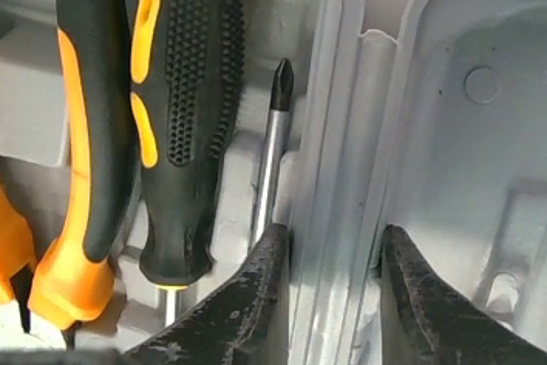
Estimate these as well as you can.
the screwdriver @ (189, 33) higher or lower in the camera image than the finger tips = Higher.
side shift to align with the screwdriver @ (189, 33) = Left: 3.1 cm.
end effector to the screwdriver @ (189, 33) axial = 2.3 cm.
